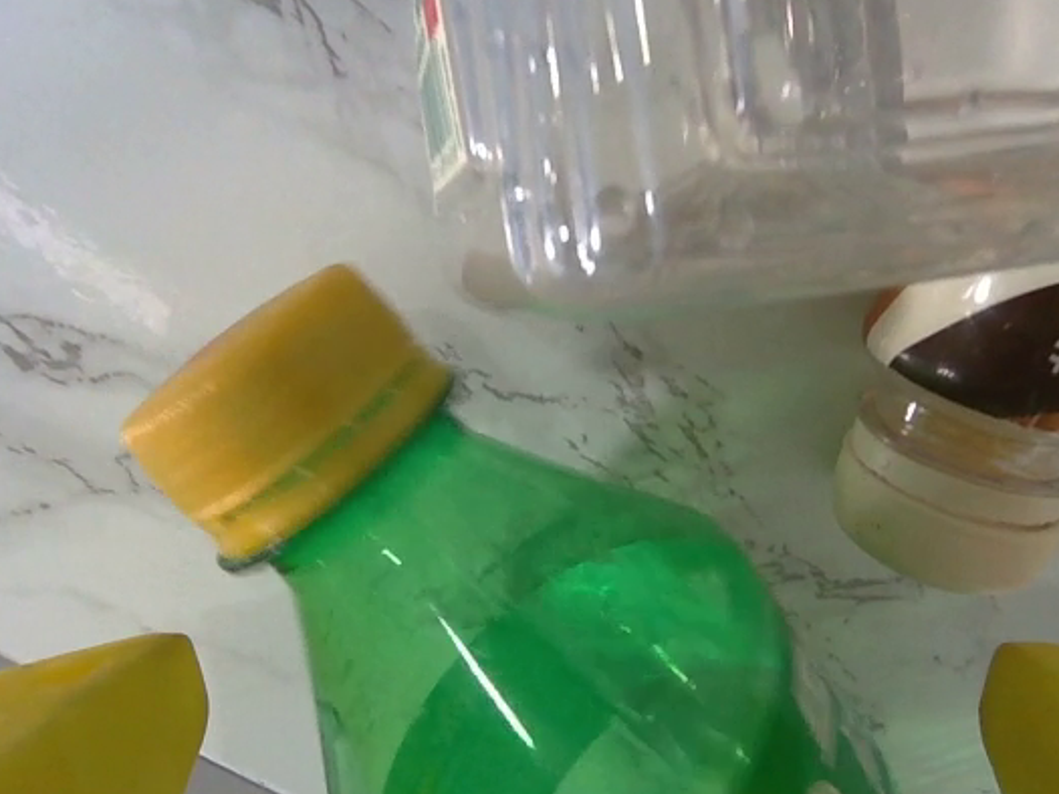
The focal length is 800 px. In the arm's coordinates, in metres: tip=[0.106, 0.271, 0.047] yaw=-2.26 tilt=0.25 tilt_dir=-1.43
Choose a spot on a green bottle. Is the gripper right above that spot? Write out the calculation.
Green bottle: pixel (553, 655)
Spot straight below the gripper: (595, 681)
Offset right in the picture ≈ -0.007 m
Offset up in the picture ≈ 0.013 m
Picture right, in the arm's axes = (cos(yaw), sin(yaw)) = (cos(-2.26), sin(-2.26)) = (-0.636, -0.772)
Picture up, in the arm's axes = (-sin(yaw), cos(yaw)) = (0.772, -0.636)
Move = offset right × picture right + offset up × picture up = -0.007 × (-0.636, -0.772) + 0.013 × (0.772, -0.636) = (0.014, -0.003) m
Goal = tip + move = (0.106, 0.271) + (0.014, -0.003) = (0.120, 0.268) m
Length of the move = √(0.014² + (-0.003)²) = 0.014 m
Lined up (within 0.02 m)? 0.014 < 0.02, so yes
